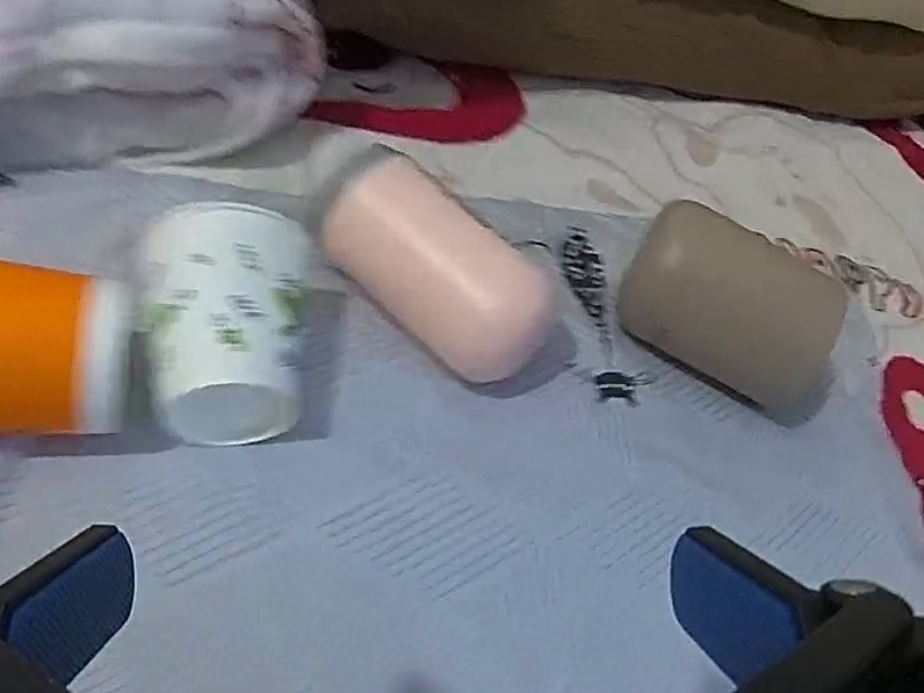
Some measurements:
1. If the image were flipped top to bottom before planning, on which side, left or right, would the tan cup at pixel (729, 308) appear?
1: left
2: right
2: right
2. To narrow the gap between the pink cup at pixel (445, 284) and the tan cup at pixel (729, 308) by nudging only the tan cup at pixel (729, 308), which side of the tan cup at pixel (729, 308) do you touch, right or left, in the camera's view?
1: right
2: left
1: right
3. An arrow drawn on the photo from the pink cup at pixel (445, 284) to the white patterned cup at pixel (230, 337) points which way horizontally, left or right?
1: right
2: left
2: left
